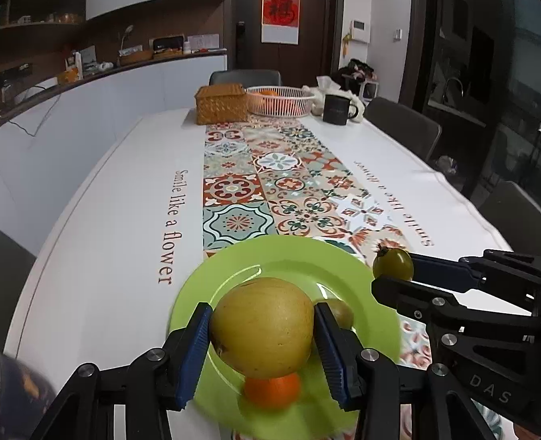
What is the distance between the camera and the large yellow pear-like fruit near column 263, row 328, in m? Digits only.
0.093
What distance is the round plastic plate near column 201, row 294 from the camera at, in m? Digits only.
0.227
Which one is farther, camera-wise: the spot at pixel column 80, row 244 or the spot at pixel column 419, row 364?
spot at pixel column 80, row 244
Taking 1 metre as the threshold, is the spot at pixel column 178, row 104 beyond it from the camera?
yep
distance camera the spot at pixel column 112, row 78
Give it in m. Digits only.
1.280
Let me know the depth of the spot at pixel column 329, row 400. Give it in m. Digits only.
0.156
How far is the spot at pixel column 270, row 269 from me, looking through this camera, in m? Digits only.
0.268
